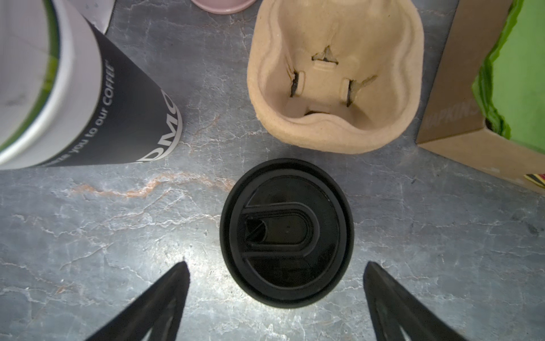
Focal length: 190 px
<question>If this image were spun half a turn, would the gripper appear left of the tan moulded-pulp cup carrier?</question>
<answer>no</answer>
<question>Turn the image a quarter turn anticlockwise: which of the tan moulded-pulp cup carrier or the black round lid is then nearer the right-hand edge?</question>
<answer>the black round lid</answer>
<question>If this photo were flipped vertically, would the tan moulded-pulp cup carrier appear on the right or left side of the gripper?</question>
<answer>right</answer>
